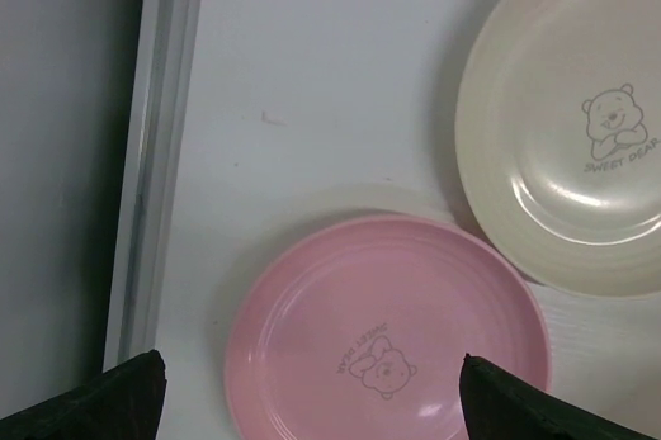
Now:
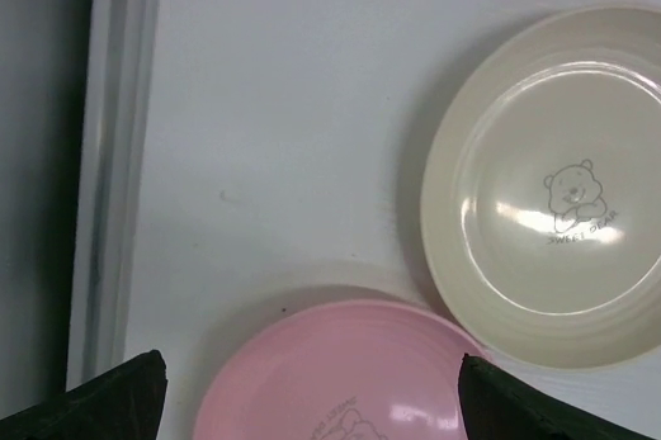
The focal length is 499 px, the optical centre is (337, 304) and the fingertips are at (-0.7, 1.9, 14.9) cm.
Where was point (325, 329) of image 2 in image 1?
[358, 249]
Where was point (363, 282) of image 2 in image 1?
[398, 204]
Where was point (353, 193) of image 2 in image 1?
[389, 116]
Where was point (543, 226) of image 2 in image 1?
[580, 153]
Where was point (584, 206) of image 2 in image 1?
[623, 132]
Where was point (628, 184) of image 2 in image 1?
out of view
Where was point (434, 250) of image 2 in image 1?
[469, 174]
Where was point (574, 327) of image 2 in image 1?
[613, 259]
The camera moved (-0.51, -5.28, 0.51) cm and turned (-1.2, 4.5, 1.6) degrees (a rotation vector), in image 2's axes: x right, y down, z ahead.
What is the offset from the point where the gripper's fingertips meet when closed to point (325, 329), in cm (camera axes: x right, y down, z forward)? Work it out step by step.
Match in image 1: (358, 249)
Lens distortion: small
Without the rotation = (358, 249) rotated by (1.2, -4.5, -1.6) degrees = (317, 238)
Parallax in y = 238 − 329 = -91 px
Pixels from centre = 238 − 304 = -66 px
Depth = (focal length × move down − pixels from centre × move ahead) ÷ parallax = (499 × (-5.28) − (-66) × 0.51) ÷ (-91) = (-2634.72 − (-33.66)) ÷ (-91) = -2601.06 ÷ (-91) = 28.6 cm
Right of the camera = (x − centre x) × depth ÷ focal length = (325 − 337) × 28.6 ÷ 499 = -0.7 cm
Down from the camera = (y − centre y) × depth ÷ focal length = (329 − 304) × 28.6 ÷ 499 = 1.4 cm
Offset = (right, down, depth) − fingertips = (-0.7, 1.4, 28.6) − (-0.7, 1.9, 14.9) = (0.0, -0.5, 13.7) cm
Would the fingertips close on that exact spot? no
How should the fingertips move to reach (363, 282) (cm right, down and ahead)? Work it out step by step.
Match in image 1: (398, 204)
Lens distortion: small
Without the rotation = (398, 204) rotated by (1.2, -4.5, -1.6) degrees = (356, 193)
Parallax in y = 193 − 282 = -89 px
Pixels from centre = 193 − 304 = -111 px
Depth = (focal length × move down − pixels from centre × move ahead) ÷ parallax = (499 × (-5.28) − (-111) × 0.51) ÷ (-89) = (-2634.72 − (-56.61)) ÷ (-89) = -2578.11 ÷ (-89) = 29.0 cm
Right of the camera = (x − centre x) × depth ÷ focal length = (363 − 337) × 29.0 ÷ 499 = 1.5 cm
Down from the camera = (y − centre y) × depth ÷ focal length = (282 − 304) × 29.0 ÷ 499 = -1.3 cm
Offset = (right, down, depth) − fingertips = (1.5, -1.3, 29.0) − (-0.7, 1.9, 14.9) = (2.2, -3.2, 14.1) cm
Would the fingertips close on that exact spot? no
